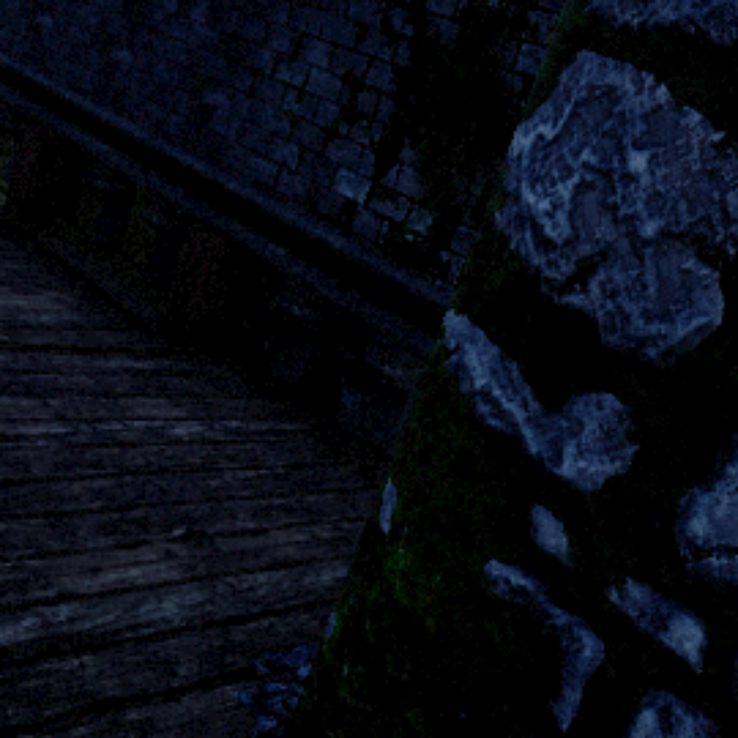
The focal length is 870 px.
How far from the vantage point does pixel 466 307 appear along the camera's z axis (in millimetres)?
2875

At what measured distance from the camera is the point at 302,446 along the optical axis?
625cm

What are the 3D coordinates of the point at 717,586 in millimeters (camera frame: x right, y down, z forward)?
(873, 541, 2167)

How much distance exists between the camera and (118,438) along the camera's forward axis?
215 inches

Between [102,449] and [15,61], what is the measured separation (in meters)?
5.68

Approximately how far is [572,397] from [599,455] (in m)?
0.18

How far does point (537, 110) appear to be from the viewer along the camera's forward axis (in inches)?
107

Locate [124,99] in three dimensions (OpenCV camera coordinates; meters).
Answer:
(-2.17, -2.41, 7.84)

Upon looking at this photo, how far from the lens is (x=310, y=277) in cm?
640

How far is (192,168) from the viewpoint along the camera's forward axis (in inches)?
279

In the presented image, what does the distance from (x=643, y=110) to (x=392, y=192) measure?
3.51 meters

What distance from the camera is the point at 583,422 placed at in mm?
2457

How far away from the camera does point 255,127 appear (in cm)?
667

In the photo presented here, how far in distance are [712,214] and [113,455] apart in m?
3.98

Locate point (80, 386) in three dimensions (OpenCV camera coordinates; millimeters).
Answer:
(-1938, 114, 5961)

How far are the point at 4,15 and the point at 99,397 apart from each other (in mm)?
5610

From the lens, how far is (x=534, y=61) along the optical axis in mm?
5044

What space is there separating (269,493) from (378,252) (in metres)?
1.74
